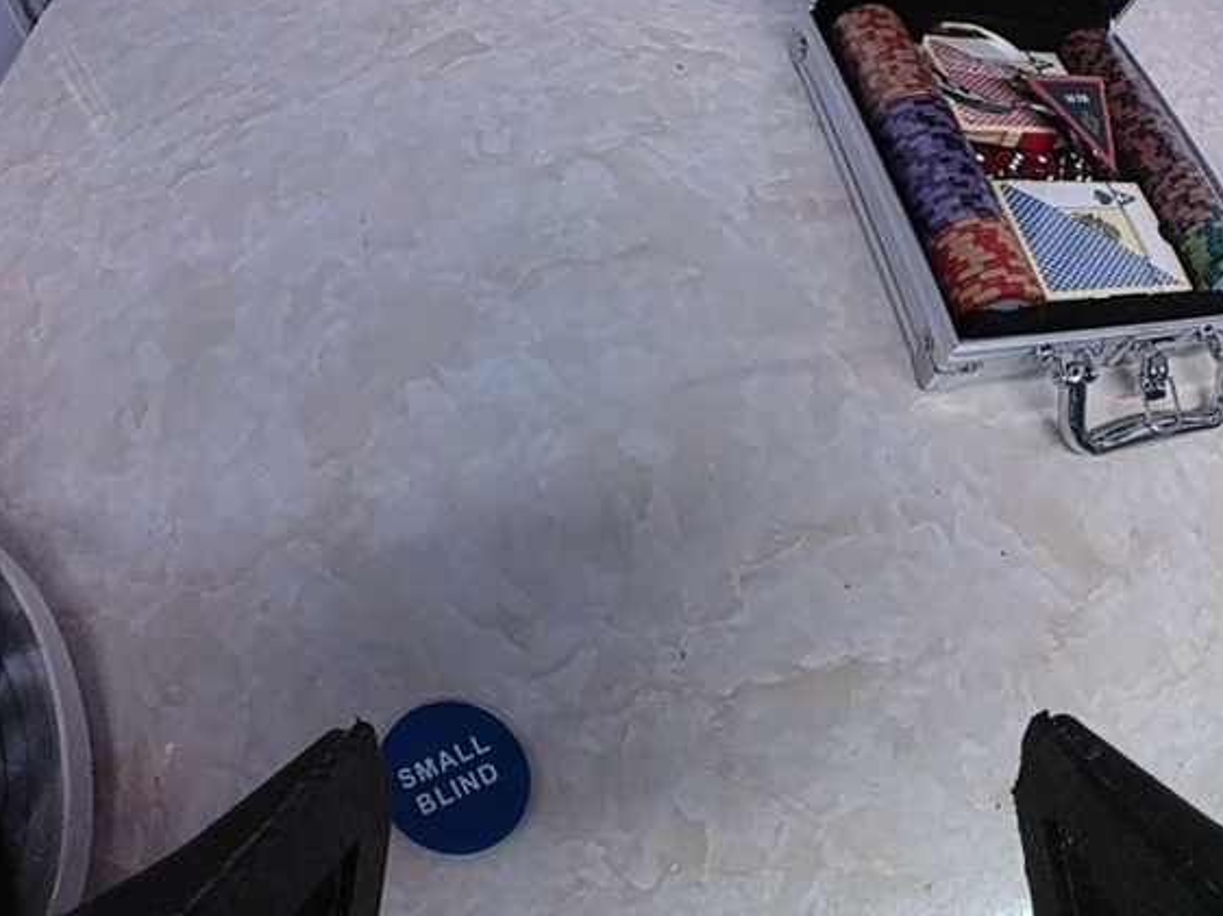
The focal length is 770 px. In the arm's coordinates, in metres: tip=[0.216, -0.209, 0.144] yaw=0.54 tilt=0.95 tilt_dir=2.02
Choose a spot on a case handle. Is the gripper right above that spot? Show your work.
Case handle: at (1076, 373)
Going straight down, the gripper lands at: (643, 772)
Gap right in the image ≈ 0.162 m
Gap up in the image ≈ 0.130 m
Image right, in the arm's axes = (cos(yaw), sin(yaw)) = (cos(0.54), sin(0.54)) = (0.858, 0.514)
Image up, in the arm's axes = (-sin(yaw), cos(yaw)) = (-0.514, 0.858)
Move = gap right × image right + gap up × image up = 0.162 × (0.858, 0.514) + 0.130 × (-0.514, 0.858) = (0.072, 0.195) m
New position = tip + move = (0.216, -0.209) + (0.072, 0.195) = (0.288, -0.014) m
Length of the move = √(0.072² + 0.195²) = 0.208 m
Lined up (within 0.02 m)? 0.208 ≥ 0.02, so no
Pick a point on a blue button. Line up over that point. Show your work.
Blue button: at (458, 764)
Going straight down, the gripper lands at: (643, 772)
Gap right in the image ≈ -0.057 m
Gap up in the image ≈ -0.001 m
Image right, in the arm's axes = (cos(yaw), sin(yaw)) = (cos(0.54), sin(0.54)) = (0.858, 0.514)
Image up, in the arm's axes = (-sin(yaw), cos(yaw)) = (-0.514, 0.858)
Move = gap right × image right + gap up × image up = -0.057 × (0.858, 0.514) + (-0.001) × (-0.514, 0.858) = (-0.048, -0.030) m
New position = tip + move = (0.216, -0.209) + (-0.048, -0.030) = (0.168, -0.239) m
Length of the move = √((-0.048)² + (-0.030)²) = 0.057 m
Lined up before moving (within 0.02 m)? 0.057 ≥ 0.02, so no
